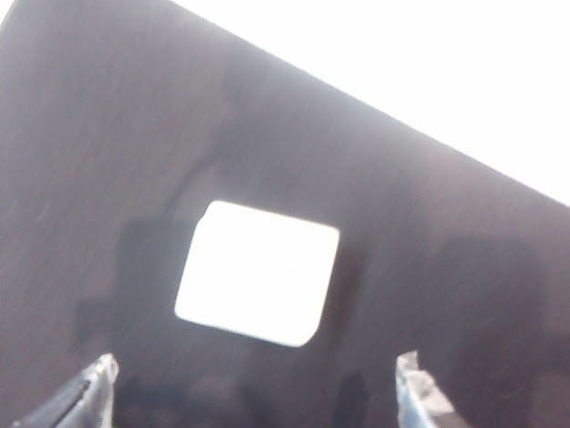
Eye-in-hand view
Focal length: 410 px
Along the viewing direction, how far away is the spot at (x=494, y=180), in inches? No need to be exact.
About 6 inches.
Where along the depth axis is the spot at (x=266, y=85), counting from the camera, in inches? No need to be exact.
About 6 inches.
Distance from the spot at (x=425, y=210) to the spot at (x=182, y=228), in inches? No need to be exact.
About 3 inches.
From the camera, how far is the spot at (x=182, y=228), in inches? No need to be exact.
About 6 inches.
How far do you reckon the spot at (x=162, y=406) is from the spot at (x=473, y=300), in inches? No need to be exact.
About 5 inches.
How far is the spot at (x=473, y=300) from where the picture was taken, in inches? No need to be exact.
About 6 inches.
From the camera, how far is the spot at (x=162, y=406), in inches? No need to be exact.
About 6 inches.
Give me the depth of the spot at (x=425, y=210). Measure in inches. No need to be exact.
About 6 inches.
